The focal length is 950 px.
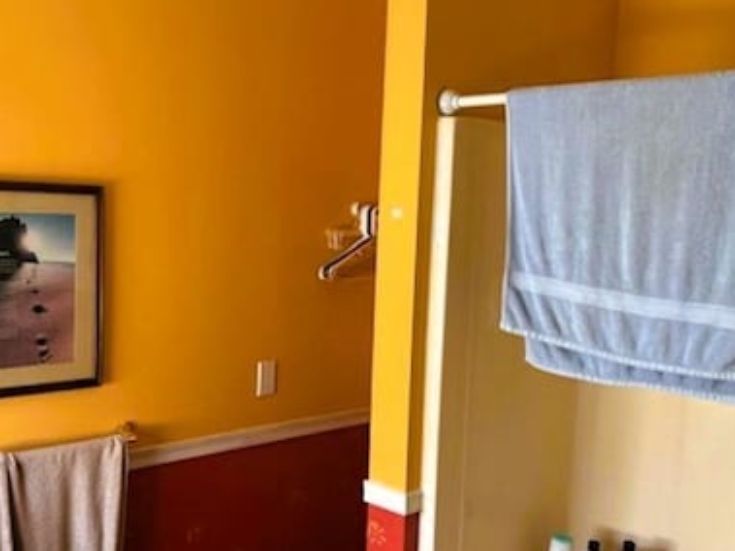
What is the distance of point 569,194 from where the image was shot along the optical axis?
2.02 meters

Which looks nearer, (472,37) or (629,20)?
(472,37)

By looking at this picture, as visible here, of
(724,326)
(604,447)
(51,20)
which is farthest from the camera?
(604,447)

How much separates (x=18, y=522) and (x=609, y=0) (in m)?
2.03

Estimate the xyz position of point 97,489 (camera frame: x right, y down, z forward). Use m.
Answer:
(-0.67, 0.54, 2.31)

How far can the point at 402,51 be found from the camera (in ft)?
7.06

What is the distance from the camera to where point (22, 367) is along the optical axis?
221 cm

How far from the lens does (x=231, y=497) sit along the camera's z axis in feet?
8.90

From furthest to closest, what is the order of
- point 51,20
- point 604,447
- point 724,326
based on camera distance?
point 604,447 > point 51,20 > point 724,326

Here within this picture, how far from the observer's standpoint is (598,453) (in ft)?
8.64

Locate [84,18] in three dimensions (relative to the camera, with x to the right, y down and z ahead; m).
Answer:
(-0.68, -0.62, 2.28)

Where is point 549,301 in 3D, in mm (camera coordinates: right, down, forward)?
(385, 57, 2069)

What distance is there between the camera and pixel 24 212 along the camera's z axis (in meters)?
2.17

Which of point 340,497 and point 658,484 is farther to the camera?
point 340,497

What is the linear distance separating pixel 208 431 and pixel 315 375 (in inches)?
16.6

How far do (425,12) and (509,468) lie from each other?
112 cm

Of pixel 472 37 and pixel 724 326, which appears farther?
pixel 472 37

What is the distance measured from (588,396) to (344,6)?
133cm

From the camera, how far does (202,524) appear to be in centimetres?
265

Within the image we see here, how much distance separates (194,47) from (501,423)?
1256mm

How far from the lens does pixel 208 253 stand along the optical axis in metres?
2.60

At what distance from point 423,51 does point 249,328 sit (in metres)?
0.99

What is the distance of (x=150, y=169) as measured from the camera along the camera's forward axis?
96.5 inches
